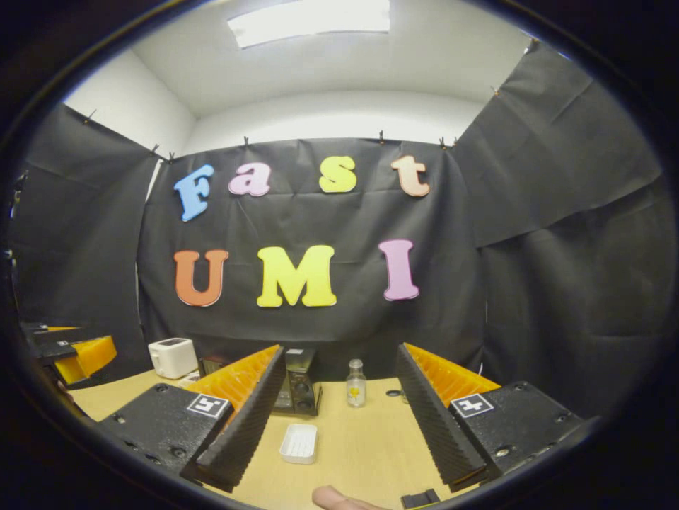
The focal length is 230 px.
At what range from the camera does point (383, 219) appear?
108.0cm

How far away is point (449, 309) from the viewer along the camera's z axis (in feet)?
3.114

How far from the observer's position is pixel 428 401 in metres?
0.083

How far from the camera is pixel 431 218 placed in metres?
1.063

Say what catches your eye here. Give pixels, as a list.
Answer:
- counter (365,446)

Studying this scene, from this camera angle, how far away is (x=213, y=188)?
1.104 metres

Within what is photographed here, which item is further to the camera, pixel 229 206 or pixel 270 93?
pixel 270 93

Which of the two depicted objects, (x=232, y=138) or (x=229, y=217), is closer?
(x=229, y=217)

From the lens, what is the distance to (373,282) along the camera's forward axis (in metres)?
0.994

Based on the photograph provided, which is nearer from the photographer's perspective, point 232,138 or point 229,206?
point 229,206

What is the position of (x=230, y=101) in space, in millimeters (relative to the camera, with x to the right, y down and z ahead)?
(-1351, -2195, 1965)

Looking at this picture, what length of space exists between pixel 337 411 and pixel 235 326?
624 millimetres

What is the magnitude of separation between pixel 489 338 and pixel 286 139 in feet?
5.471

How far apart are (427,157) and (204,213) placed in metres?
1.360

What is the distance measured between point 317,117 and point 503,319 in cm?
237.2

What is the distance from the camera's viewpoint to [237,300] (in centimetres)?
95.0

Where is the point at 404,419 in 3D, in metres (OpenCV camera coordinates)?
(0.190, 0.534, 0.467)

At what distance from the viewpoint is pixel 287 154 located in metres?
1.186
